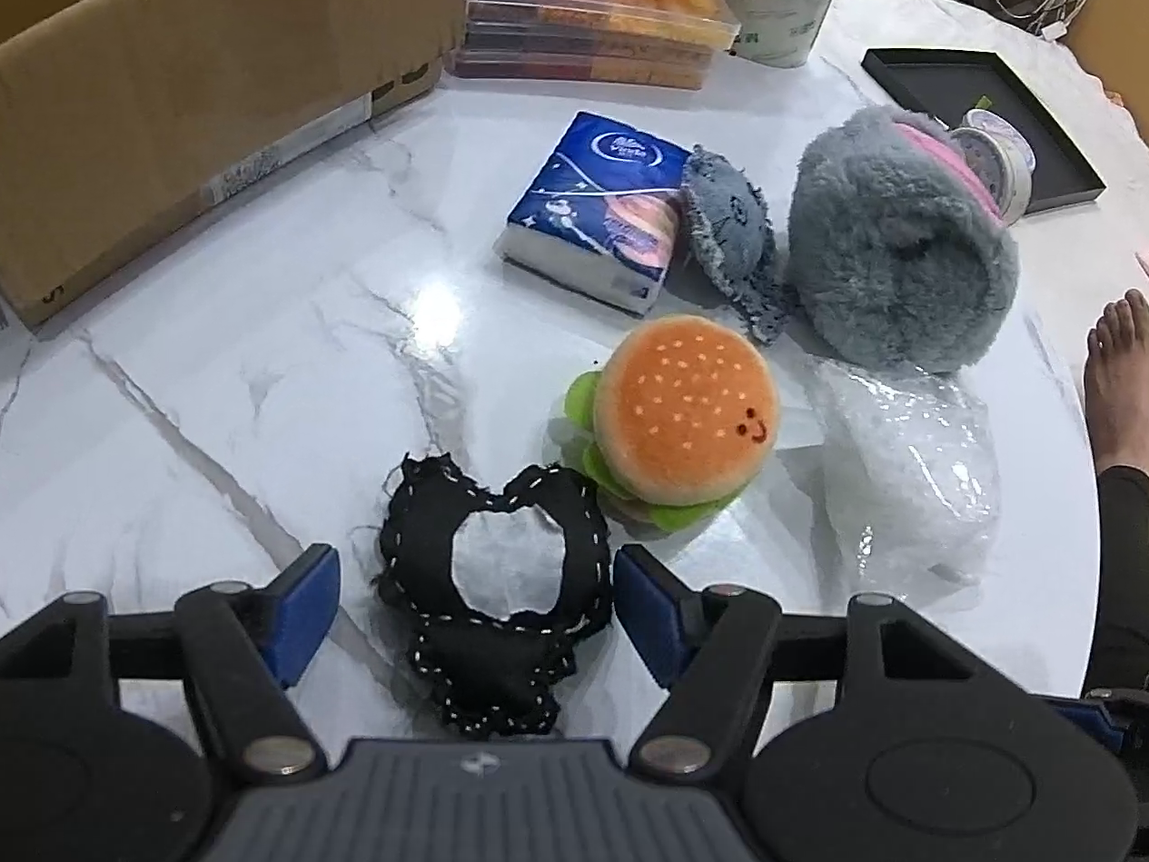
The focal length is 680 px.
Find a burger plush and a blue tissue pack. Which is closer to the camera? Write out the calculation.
Burger plush: pixel (678, 415), depth ≈ 16.2 cm
Blue tissue pack: pixel (593, 222), depth ≈ 20.7 cm
Depths: 16.2 < 20.7
Answer: burger plush
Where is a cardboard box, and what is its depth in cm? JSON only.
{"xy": [84, 63], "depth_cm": 14.2}
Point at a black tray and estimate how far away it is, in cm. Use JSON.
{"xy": [941, 83], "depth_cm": 85.4}
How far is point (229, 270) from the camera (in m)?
0.214
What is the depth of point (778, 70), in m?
0.329
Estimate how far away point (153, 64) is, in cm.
15.8
